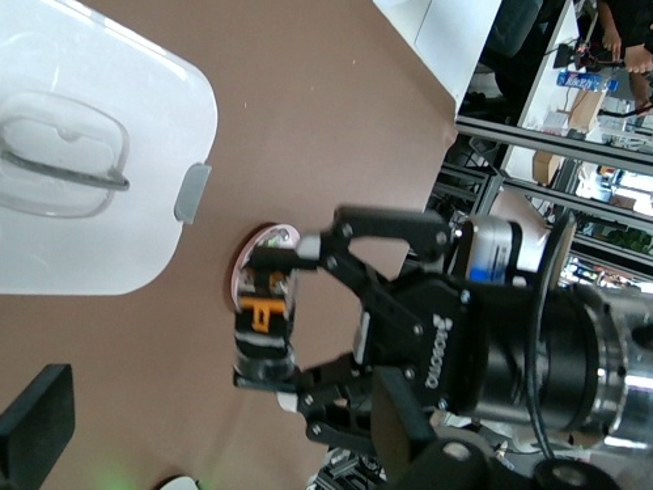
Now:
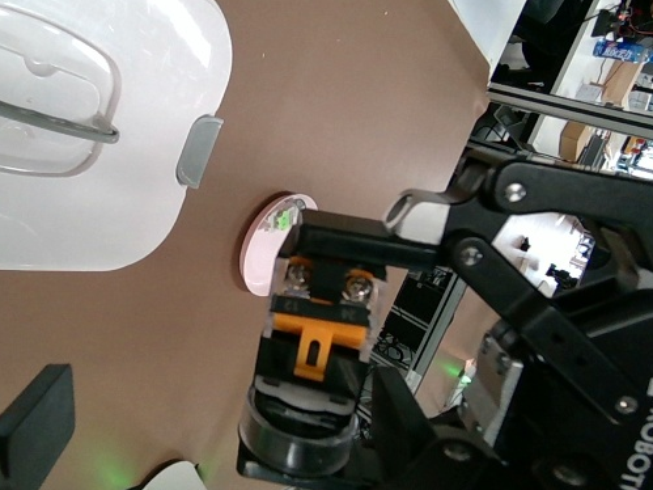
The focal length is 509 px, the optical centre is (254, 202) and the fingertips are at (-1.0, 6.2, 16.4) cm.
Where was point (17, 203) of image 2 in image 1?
[50, 240]
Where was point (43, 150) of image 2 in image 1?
[70, 198]
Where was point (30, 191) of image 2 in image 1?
[60, 231]
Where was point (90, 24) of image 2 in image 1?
[106, 99]
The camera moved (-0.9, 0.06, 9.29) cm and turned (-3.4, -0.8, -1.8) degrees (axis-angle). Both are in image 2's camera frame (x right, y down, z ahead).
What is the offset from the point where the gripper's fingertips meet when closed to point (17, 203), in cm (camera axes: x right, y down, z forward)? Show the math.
In image 1: (50, 240)
Lens distortion: small
Without the rotation = (50, 240) rotated by (3.4, 0.8, 1.8) degrees = (58, 203)
Parallax in x = 58 - 17 = 41 px
Pixels from centre = 58 - 254 = -196 px
Depth = (focal length × move right - pixels from centre × move ahead) / parallax = (509 × (-0.9) - (-196) × 9.29) / 41 = (-458.1 - (-1820.84)) / 41 = 1362.74 / 41 = 33.2 cm
Right of the camera = (x - centre x) × depth / focal length = (17 - 254) × 33.2 / 509 = -15.5 cm
Down from the camera = (y - centre y) × depth / focal length = (203 - 202) × 33.2 / 509 = 0.1 cm
Offset = (right, down, depth) - fingertips = (-15.5, 0.1, 33.2) - (-1.0, 6.2, 16.4) = (-14.5, -6.1, 16.8) cm
If I closed now, would that point be between the fingertips? no
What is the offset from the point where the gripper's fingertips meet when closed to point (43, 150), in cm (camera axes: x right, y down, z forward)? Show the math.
In image 1: (70, 198)
Lens distortion: small
Without the rotation = (70, 198) rotated by (3.4, 0.8, 1.8) degrees = (78, 162)
Parallax in x = 78 - 43 = 35 px
Pixels from centre = 78 - 254 = -176 px
Depth = (focal length × move right - pixels from centre × move ahead) / parallax = (509 × (-0.9) - (-176) × 9.29) / 35 = (-458.1 - (-1635.04)) / 35 = 1176.94 / 35 = 33.6 cm
Right of the camera = (x - centre x) × depth / focal length = (43 - 254) × 33.6 / 509 = -13.9 cm
Down from the camera = (y - centre y) × depth / focal length = (150 - 202) × 33.6 / 509 = -3.4 cm
Offset = (right, down, depth) - fingertips = (-13.9, -3.4, 33.6) - (-1.0, 6.2, 16.4) = (-12.9, -9.6, 17.2) cm
If I closed now, would that point be between the fingertips? no
